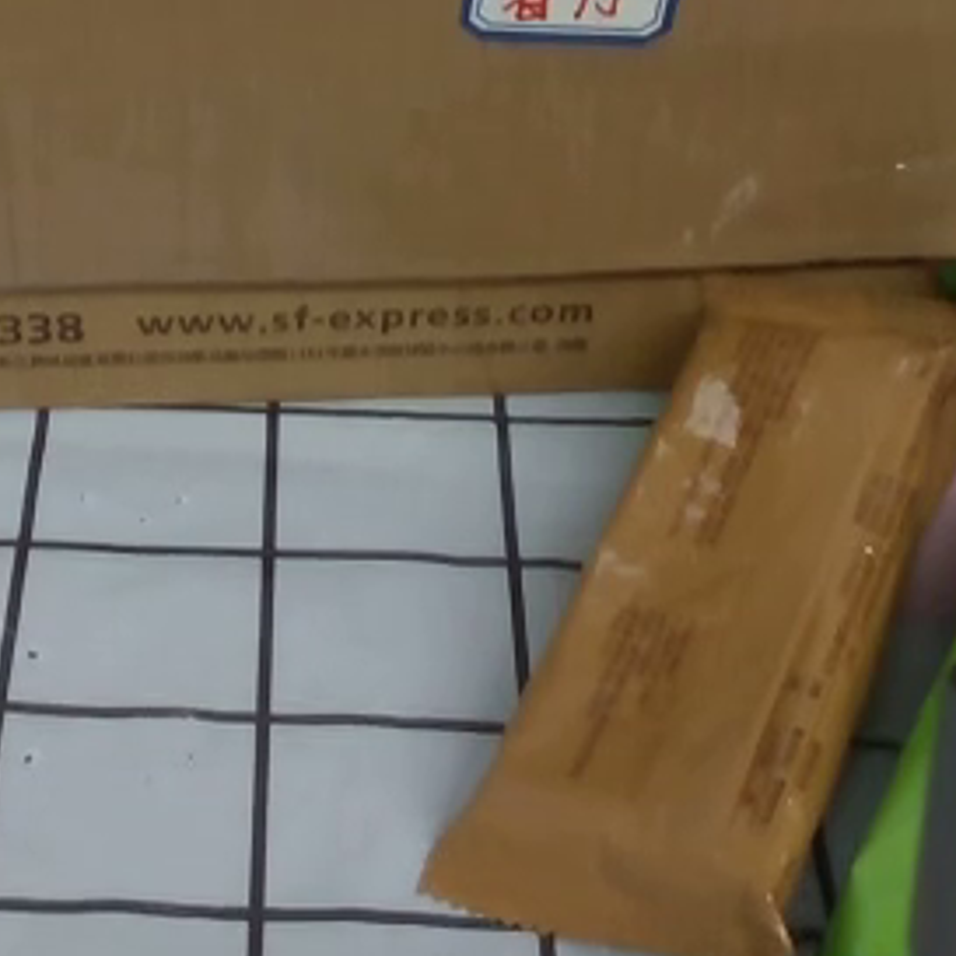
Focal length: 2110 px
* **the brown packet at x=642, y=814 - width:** 5.2 cm
